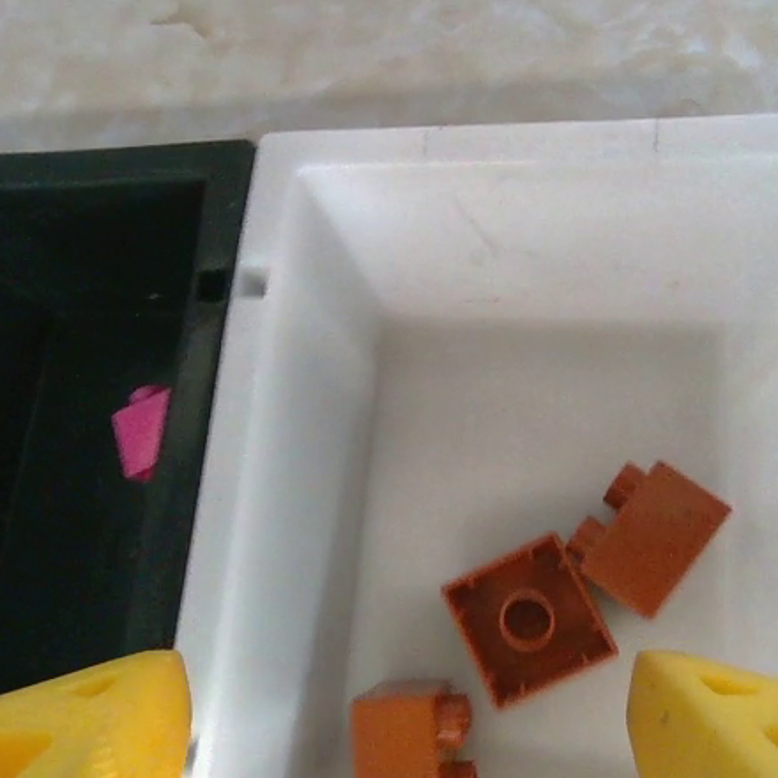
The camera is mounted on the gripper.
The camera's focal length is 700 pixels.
the orange-brown lego at 524,610 lateral offset from the fingertips - right 3 cm
the black tray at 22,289 left-right offset from the fingertips - left 12 cm
the black tray along-axis distance ahead of gripper - 15 cm
fingertips to the orange-brown lego at 524,610 along approach axis - 6 cm
